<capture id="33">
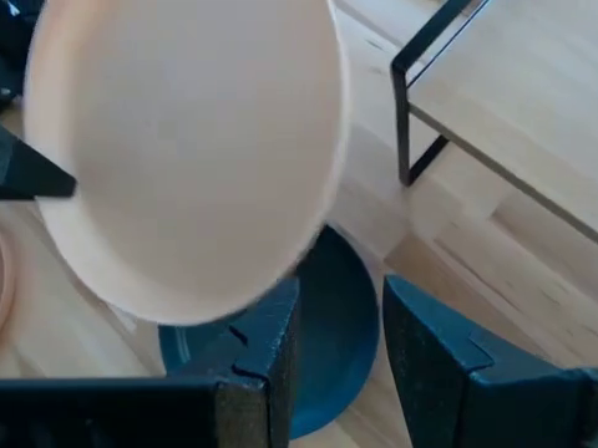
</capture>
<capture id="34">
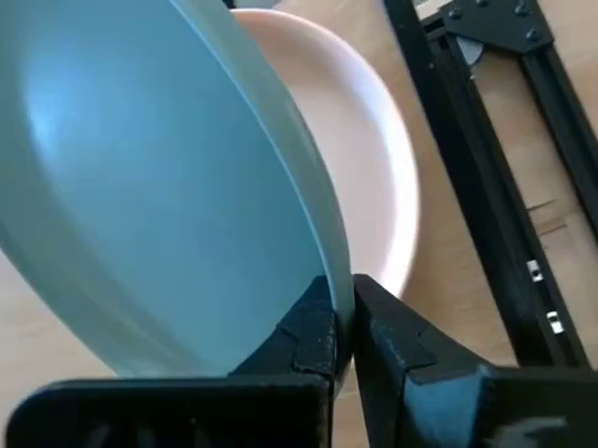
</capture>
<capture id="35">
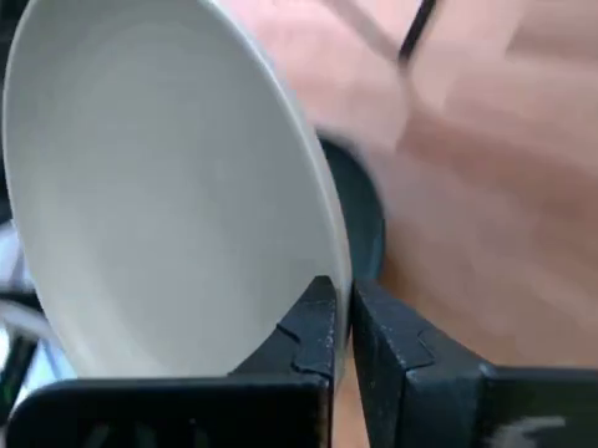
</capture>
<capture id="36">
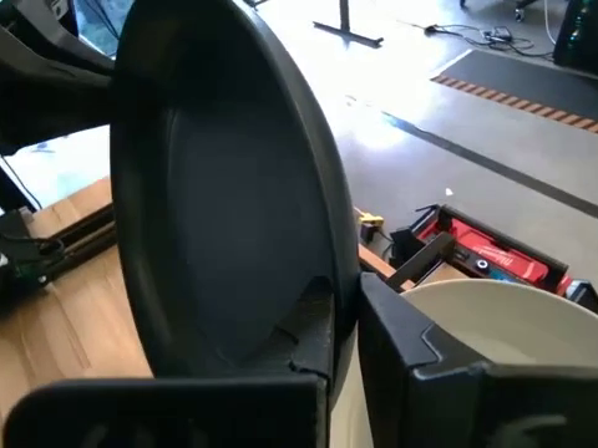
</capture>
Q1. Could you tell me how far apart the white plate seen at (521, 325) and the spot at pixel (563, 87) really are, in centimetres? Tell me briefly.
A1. roughly 258.1 cm

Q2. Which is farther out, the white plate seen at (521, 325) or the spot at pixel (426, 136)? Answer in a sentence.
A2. The farther one is the spot at pixel (426, 136).

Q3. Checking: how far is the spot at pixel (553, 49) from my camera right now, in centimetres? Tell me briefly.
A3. Estimated at 257.4 cm.

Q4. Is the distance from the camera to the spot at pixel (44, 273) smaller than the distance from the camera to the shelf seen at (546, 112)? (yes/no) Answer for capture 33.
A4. No.

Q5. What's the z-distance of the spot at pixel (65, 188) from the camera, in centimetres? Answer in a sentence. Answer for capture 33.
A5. It's roughly 22.6 cm from the lens.

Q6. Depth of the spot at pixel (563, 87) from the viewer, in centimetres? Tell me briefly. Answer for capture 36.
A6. Maybe 228.0 cm.

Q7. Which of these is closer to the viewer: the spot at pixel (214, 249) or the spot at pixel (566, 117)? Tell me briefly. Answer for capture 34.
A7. Closer: the spot at pixel (214, 249)

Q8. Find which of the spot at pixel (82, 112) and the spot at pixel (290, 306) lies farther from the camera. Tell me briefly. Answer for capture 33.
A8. The spot at pixel (82, 112).

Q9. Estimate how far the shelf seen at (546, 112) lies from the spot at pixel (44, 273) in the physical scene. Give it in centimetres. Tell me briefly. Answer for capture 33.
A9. Around 48.6 cm.

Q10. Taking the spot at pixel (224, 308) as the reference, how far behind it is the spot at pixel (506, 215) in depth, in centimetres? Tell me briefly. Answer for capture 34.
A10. 14.8 cm.

